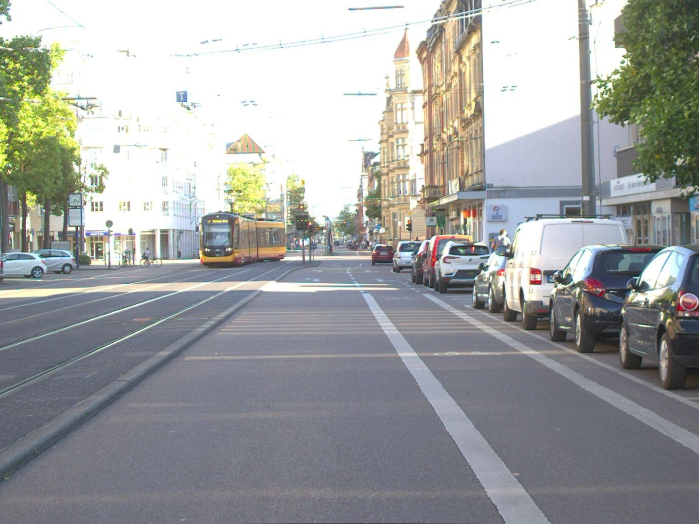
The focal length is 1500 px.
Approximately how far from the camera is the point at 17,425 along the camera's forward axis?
12.6m

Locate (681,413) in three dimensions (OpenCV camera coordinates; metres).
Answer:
(2.99, 1.36, 13.48)

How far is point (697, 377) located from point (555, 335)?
30.9 feet

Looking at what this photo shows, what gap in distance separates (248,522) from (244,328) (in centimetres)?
1799

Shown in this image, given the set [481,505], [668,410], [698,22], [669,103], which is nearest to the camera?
[481,505]

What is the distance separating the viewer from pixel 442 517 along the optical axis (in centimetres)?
874

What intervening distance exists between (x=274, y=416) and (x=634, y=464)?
4.02 m

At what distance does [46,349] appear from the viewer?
2146 centimetres

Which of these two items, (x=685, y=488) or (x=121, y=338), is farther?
(x=121, y=338)

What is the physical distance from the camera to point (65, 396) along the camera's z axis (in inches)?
585

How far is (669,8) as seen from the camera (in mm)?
29785

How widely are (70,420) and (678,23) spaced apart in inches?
768

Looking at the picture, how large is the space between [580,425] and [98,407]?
4.39 metres

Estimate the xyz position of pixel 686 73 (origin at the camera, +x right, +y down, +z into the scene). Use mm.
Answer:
(6941, -3857, 30844)

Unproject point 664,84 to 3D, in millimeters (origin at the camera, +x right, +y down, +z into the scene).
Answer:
(7014, -3915, 33284)

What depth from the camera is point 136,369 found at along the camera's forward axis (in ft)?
57.9

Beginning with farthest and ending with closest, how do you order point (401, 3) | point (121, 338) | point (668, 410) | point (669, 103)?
point (401, 3), point (669, 103), point (121, 338), point (668, 410)

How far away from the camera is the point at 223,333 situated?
25.2 metres

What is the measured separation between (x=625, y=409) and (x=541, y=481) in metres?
4.21

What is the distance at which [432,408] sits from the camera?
14.1 m

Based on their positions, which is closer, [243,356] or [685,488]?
[685,488]

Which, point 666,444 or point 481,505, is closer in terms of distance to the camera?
point 481,505

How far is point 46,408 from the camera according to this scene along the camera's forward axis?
13841mm
